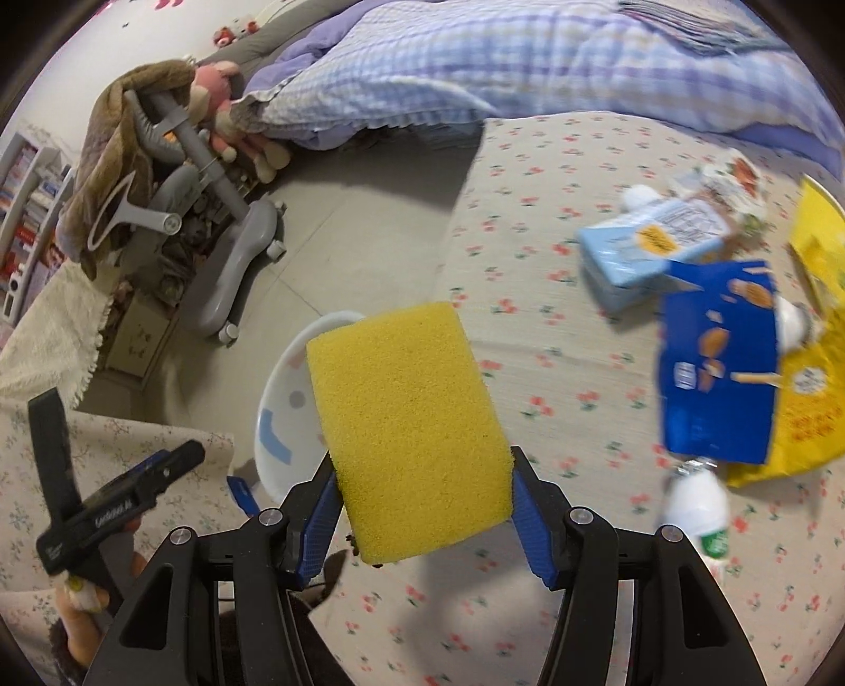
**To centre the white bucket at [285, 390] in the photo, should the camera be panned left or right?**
left

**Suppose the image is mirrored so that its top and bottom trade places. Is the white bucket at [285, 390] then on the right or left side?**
left

